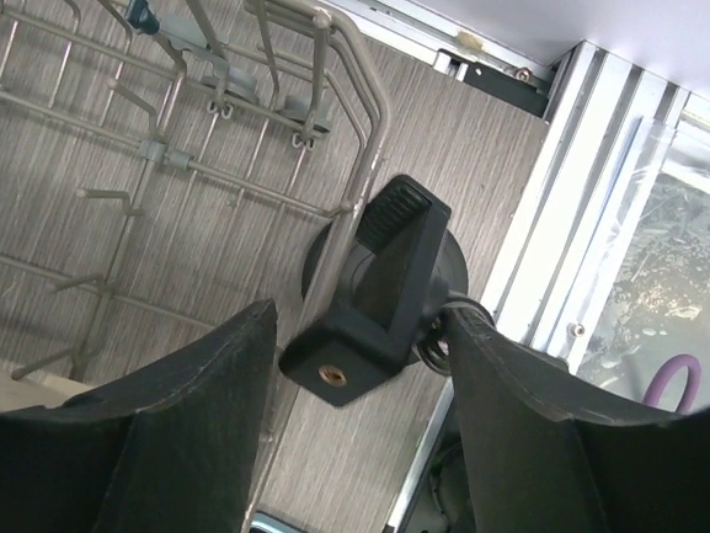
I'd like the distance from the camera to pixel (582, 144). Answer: Around 33.7 centimetres.
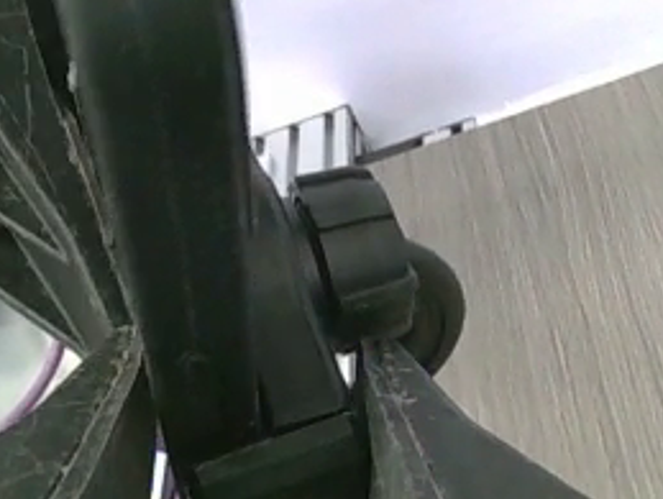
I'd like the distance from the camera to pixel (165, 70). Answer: Around 8.2 centimetres.
